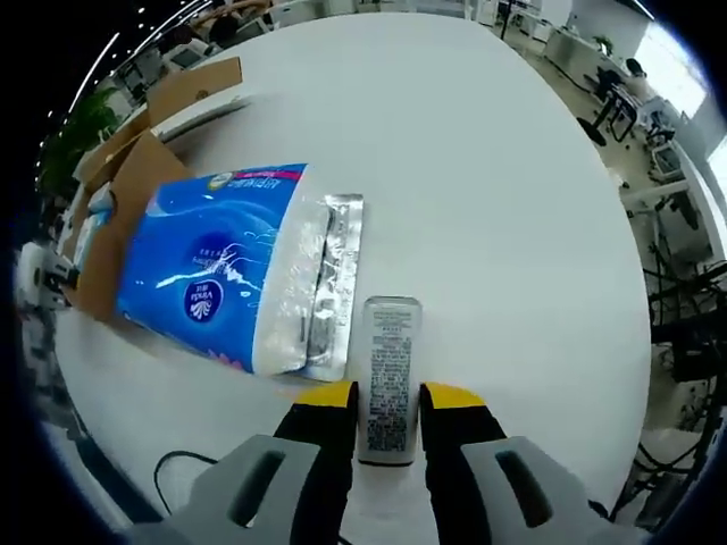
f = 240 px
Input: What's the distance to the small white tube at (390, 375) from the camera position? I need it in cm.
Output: 9.7 cm from the camera.
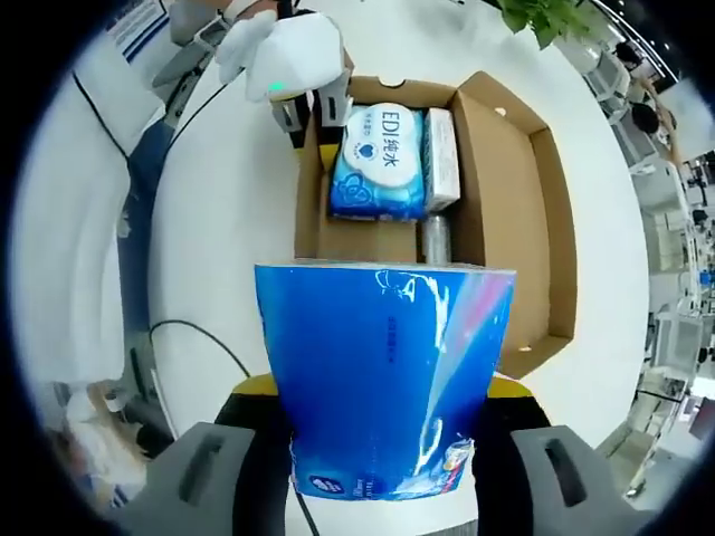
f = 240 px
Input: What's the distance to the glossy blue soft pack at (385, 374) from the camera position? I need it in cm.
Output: 7.1 cm from the camera.
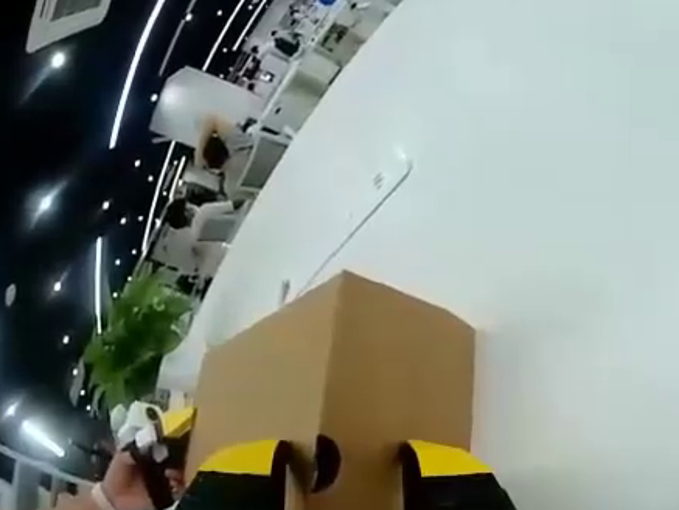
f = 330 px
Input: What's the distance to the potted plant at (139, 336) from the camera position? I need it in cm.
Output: 58.7 cm from the camera.
